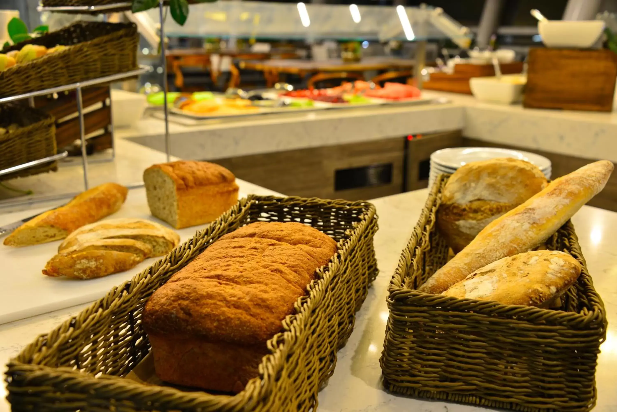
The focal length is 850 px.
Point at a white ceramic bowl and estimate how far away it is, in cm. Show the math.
Position in the image: (571, 33)
Edges: (538, 31), (601, 34)
Span in the image = √((601 − 538)² + (34 − 31)²) = 63 px
Actual span ≈ 21.0 cm
Depth = focal length × actual span ÷ span in the image = 850 × 21.0 ÷ 63 = 283.3 cm
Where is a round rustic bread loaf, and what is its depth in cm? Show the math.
Position in the image: (484, 196)
Edges: (438, 227), (532, 164)
Span in the image = √((532 − 438)² + (227 − 164)²) = 113 px
Actual span ≈ 17.5 cm
Depth = focal length × actual span ÷ span in the image = 850 × 17.5 ÷ 113 = 131.6 cm
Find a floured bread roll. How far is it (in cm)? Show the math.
Position in the image: (521, 278)
Edges: (443, 293), (581, 267)
Span in the image = √((581 − 443)² + (293 − 267)²) = 140 px
Actual span ≈ 16.9 cm
Depth = focal length × actual span ÷ span in the image = 850 × 16.9 ÷ 140 = 102.6 cm
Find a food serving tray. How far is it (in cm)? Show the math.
Position in the image: (305, 108)
Edges: (171, 112), (443, 101)
Span in the image = √((443 − 171)² + (112 − 101)²) = 272 px
Actual span ≈ 89.8 cm
Depth = focal length × actual span ÷ span in the image = 850 × 89.8 ÷ 272 = 280.6 cm
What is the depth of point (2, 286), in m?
1.27
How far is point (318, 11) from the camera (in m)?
3.38
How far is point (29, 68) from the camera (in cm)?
154.2
